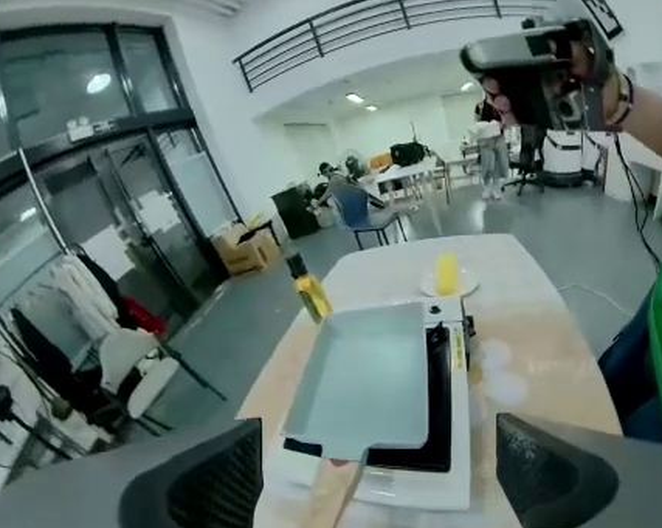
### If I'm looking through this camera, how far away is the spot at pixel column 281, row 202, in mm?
4374 mm

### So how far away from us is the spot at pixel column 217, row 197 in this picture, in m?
4.207 m

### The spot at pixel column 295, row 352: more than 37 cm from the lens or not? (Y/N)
Y

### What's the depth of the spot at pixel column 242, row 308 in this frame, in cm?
286.1 cm

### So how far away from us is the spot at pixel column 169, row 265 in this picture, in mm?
3151 mm

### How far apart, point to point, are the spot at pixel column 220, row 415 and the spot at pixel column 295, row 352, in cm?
147.7 cm

